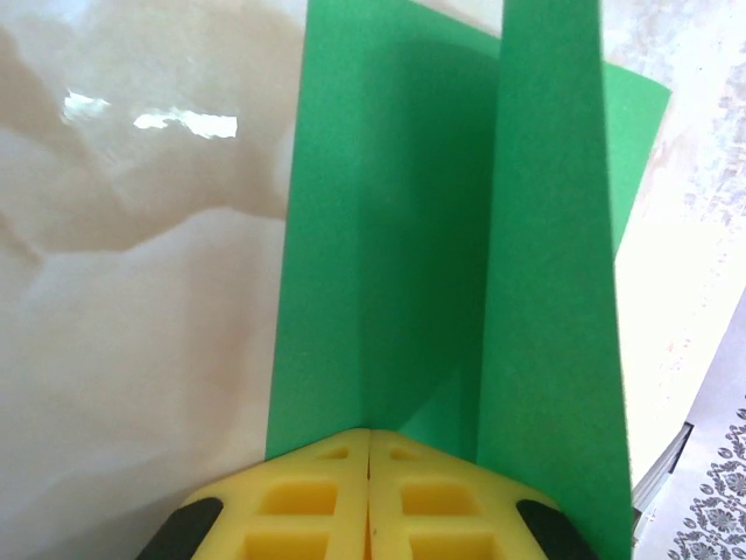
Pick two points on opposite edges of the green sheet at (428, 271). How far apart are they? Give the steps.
True size ≈ 4.2 cm
Opposite edges: (285, 258), (611, 289)
Size in pixels = √((611 - 285)² + (289 - 258)²) = 327 px
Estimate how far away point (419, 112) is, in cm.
7.1
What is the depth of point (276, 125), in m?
0.06
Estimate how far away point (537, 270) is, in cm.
6.2
